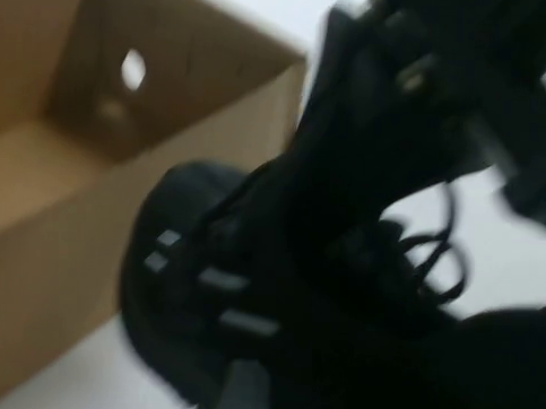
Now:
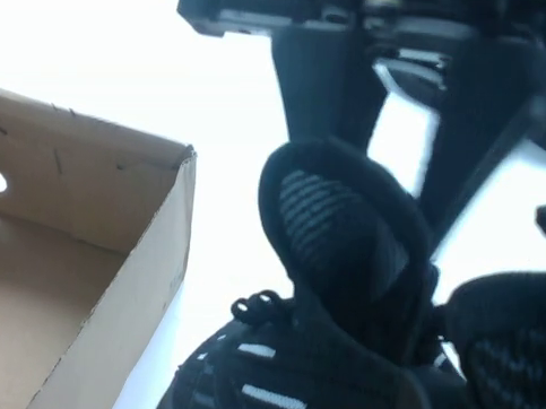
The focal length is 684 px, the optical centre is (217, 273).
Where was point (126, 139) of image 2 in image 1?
[252, 40]
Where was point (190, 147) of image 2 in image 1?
[305, 57]
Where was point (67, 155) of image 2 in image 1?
[199, 50]
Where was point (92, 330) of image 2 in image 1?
[152, 166]
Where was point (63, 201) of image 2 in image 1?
[185, 101]
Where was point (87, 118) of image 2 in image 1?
[225, 13]
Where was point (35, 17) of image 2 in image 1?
out of view
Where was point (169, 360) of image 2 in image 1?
hidden
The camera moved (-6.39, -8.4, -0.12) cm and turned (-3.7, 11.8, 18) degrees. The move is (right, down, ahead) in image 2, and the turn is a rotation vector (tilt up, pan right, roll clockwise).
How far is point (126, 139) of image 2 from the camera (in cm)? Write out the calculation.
Same point in image 1: (252, 40)
Lens distortion: small
Without the rotation = (252, 40) rotated by (3.7, -11.8, -18) degrees = (27, 8)
Parallax in y = 8 - 139 = -131 px
Pixels from centre = 8 - 273 = -265 px
Depth = (focal length · move down - pixels from centre · move ahead) / parallax = (684 · (-8.4) - (-265) · (-0.12)) / (-131) = (-5745.6 - 31.8) / (-131) = -5777.4 / (-131) = 44.1 cm
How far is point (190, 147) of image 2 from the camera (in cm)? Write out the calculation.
Same point in image 1: (305, 57)
Lens distortion: small
Without the rotation = (305, 57) rotated by (3.7, -11.8, -18) degrees = (86, 12)
Parallax in y = 12 - 147 = -135 px
Pixels from centre = 12 - 273 = -261 px
Depth = (focal length · move down - pixels from centre · move ahead) / parallax = (684 · (-8.4) - (-261) · (-0.12)) / (-135) = (-5745.6 - 31.32) / (-135) = -5776.92 / (-135) = 42.8 cm
